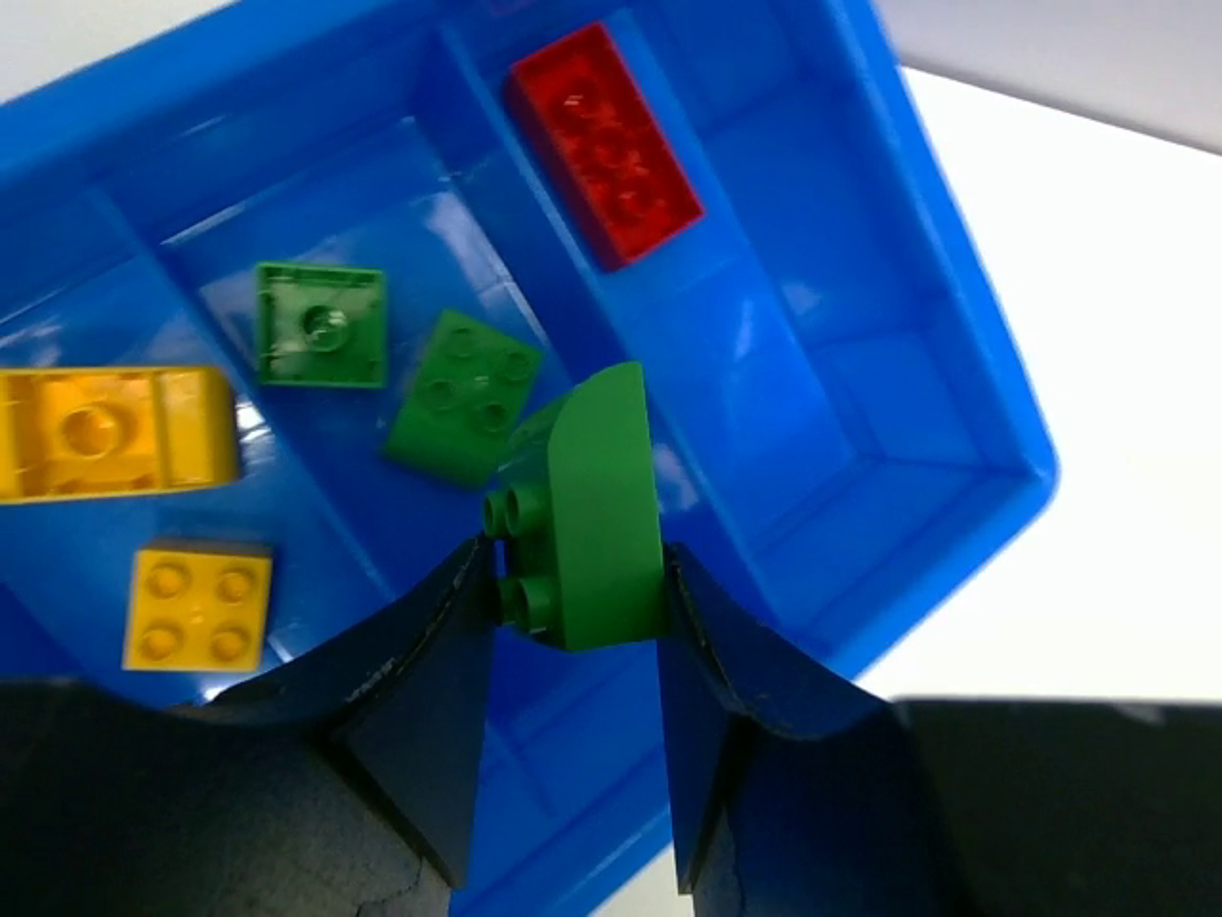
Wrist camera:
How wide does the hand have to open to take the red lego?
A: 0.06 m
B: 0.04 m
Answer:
B
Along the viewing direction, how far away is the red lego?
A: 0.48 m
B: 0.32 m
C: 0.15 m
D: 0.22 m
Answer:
D
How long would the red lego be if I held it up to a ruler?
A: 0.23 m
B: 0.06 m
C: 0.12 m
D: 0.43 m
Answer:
B
